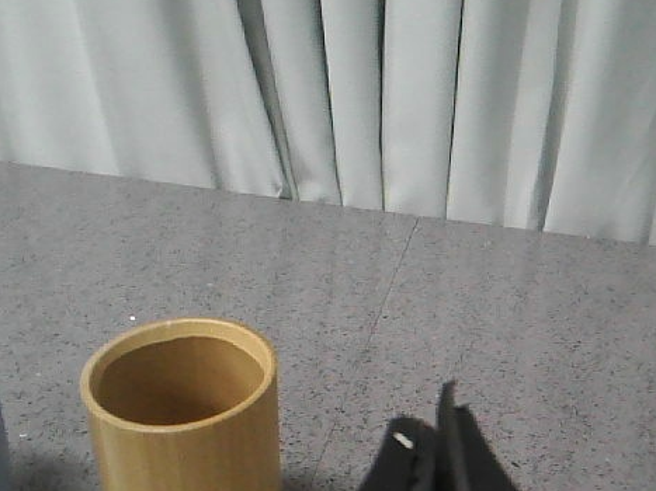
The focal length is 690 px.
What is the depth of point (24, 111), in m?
0.796
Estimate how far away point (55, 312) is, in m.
0.566
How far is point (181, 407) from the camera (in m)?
0.353
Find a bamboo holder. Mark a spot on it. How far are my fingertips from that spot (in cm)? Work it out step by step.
Where the fingertips would meet: pixel (437, 467), depth ~ 11.7 cm
Bamboo holder: pixel (179, 393), depth ~ 34.9 cm
Ahead = object depth - fingertip depth = 34.9 - 11.7 = 23.2 cm
Right of the fingertips ~ -12.4 cm
Down from the fingertips ~ 2.6 cm
Total distance = sqrt(ahead**2 + right**2 + down**2) = sqrt(23.2**2 + (-12.4)**2 + 2.6**2) = 26.4 cm
